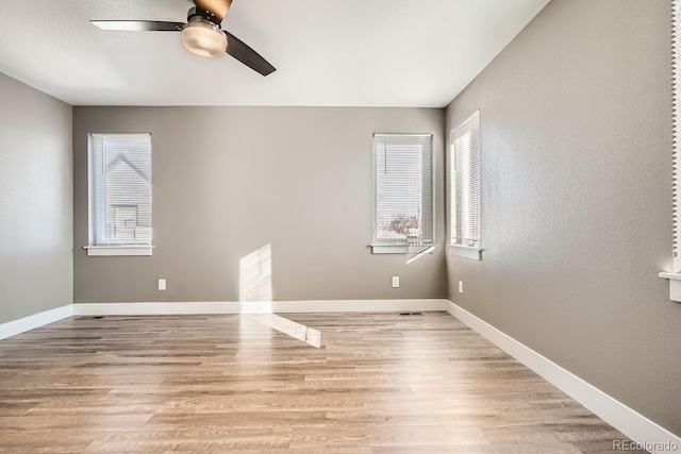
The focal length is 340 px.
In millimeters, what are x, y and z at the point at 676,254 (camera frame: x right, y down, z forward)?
(1385, 114, 1408)

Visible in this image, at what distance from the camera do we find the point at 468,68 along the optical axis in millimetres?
3084

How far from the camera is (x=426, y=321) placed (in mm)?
3621

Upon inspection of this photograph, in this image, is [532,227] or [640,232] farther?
[532,227]

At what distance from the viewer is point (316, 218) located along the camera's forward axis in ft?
13.4

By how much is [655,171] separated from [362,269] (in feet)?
9.61

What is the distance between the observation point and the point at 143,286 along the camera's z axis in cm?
401

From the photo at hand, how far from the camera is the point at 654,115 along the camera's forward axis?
148cm

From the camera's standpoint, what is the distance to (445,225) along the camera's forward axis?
413cm

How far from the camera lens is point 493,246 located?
2965mm

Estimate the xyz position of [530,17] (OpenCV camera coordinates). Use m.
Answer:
(1.30, -1.44, 2.34)

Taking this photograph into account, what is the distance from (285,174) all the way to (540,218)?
2.73 m

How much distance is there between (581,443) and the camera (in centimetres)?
159

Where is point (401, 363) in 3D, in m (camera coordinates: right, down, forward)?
(0.45, 1.00, 2.51)

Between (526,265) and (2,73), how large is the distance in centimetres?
480

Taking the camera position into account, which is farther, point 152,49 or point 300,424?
point 152,49

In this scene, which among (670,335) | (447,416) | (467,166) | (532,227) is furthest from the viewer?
(467,166)

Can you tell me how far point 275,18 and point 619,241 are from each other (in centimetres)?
243

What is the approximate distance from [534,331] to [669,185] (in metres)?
1.30

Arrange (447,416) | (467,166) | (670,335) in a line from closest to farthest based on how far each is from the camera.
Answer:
(670,335)
(447,416)
(467,166)

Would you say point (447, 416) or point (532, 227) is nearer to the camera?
point (447, 416)

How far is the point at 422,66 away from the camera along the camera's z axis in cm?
302

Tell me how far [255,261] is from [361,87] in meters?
2.27
